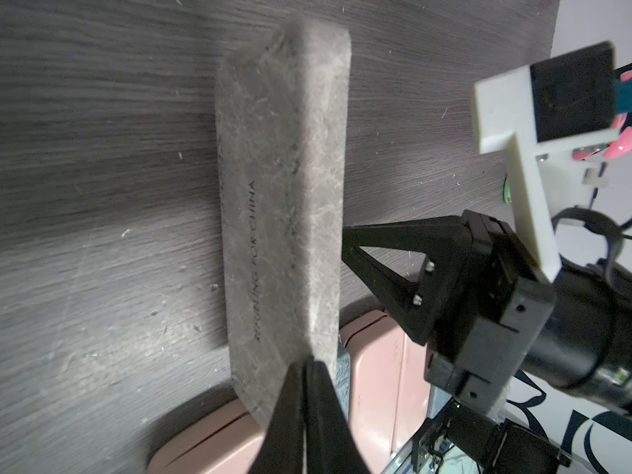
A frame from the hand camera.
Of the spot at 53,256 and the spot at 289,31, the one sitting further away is the spot at 53,256.
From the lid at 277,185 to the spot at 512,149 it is 10.3 cm.
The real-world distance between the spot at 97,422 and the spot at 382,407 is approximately 21.8 cm.
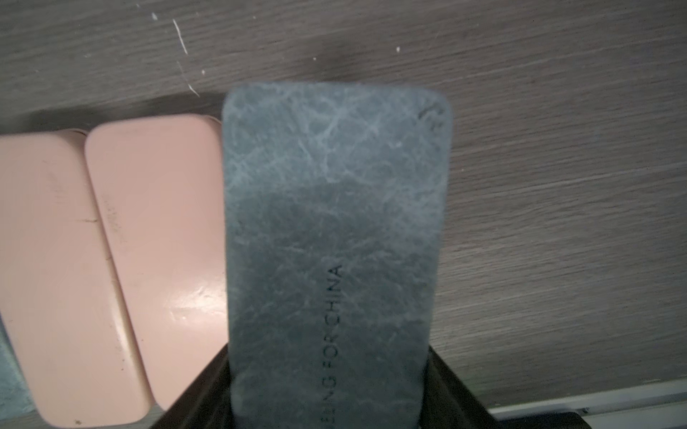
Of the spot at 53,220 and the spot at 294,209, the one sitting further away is the spot at 53,220.
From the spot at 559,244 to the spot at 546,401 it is 11.5 cm.
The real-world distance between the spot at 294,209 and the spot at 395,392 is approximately 5.6 cm.
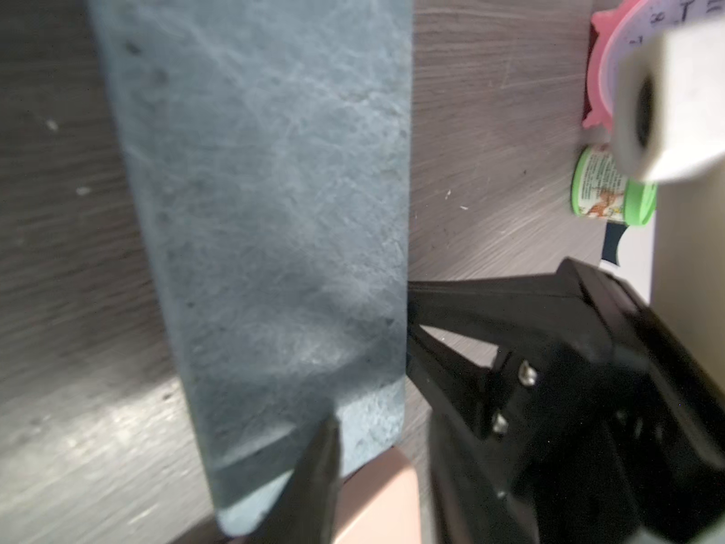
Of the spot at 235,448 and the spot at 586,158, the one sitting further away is the spot at 586,158.
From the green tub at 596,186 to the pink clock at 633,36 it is 10.1 cm.
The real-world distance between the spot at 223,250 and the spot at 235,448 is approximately 4.8 cm.
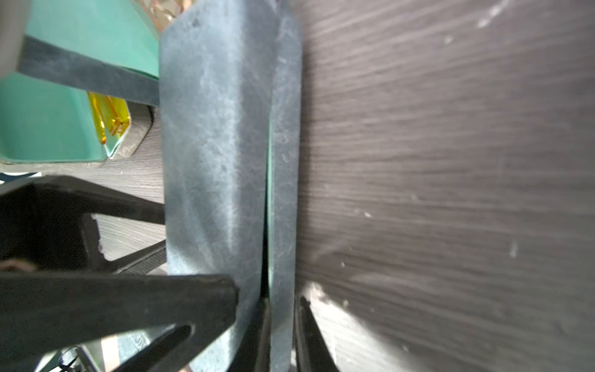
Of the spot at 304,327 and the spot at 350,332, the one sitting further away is the spot at 350,332.
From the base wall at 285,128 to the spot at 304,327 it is 6.8 cm.
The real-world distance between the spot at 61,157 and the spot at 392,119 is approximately 24.2 cm.
